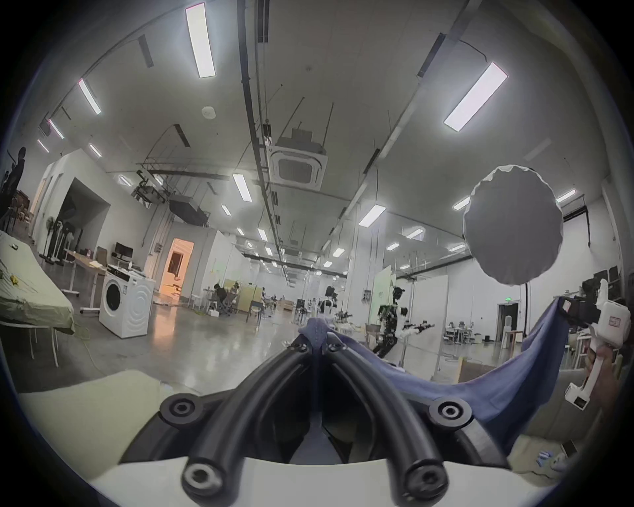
Query: Measured from the camera, is the point at (191,324) farther than the point at (157,265)?
Result: No
Query: Please compute the straight-line distance between the point at (201,276) and the point at (276,246). Use feet. Reply in plain English.
Result: I get 11.4 feet.
Query: Pick the nearer of the point at (201,276) and the point at (403,121). Reply in plain English.
Result: The point at (403,121) is nearer.
Query: What's the camera depth reading for the point at (276,246) (feet)? Reply in plain English.
Result: 27.0 feet or so.
